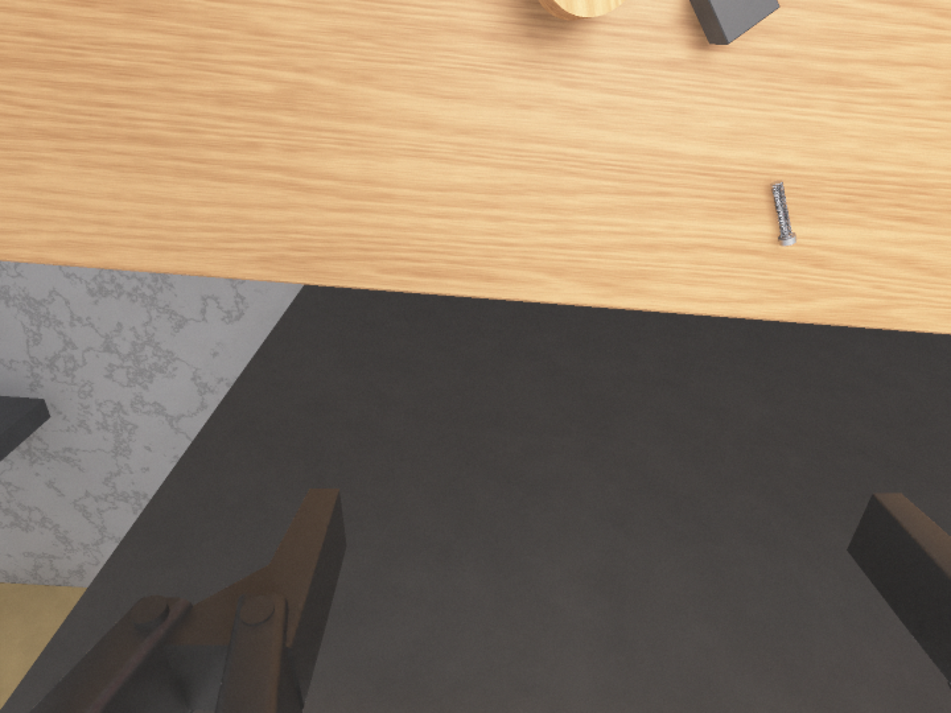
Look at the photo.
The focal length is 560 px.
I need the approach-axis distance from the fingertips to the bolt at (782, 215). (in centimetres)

22.9

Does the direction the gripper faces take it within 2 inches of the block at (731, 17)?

Nope.

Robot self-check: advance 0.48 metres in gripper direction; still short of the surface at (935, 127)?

Nope.

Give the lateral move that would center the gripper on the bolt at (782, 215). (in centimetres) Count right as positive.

14.7

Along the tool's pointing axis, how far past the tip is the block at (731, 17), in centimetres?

21.0

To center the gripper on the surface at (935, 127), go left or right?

right

